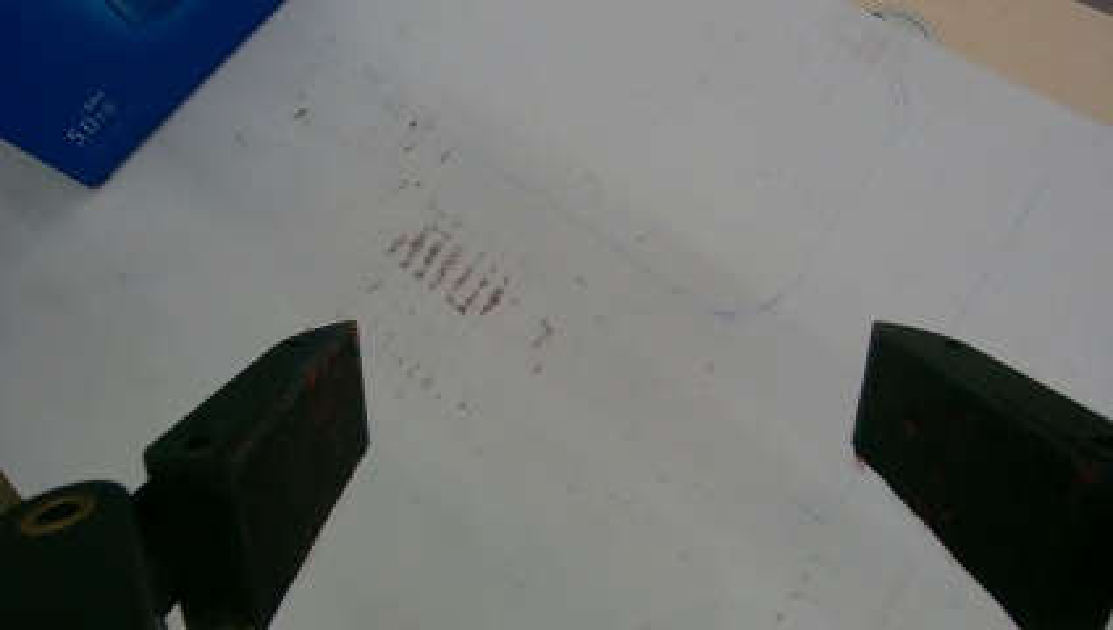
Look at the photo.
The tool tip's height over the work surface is 16 cm.
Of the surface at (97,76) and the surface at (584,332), the surface at (584,332) is lower.
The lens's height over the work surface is 27 cm.
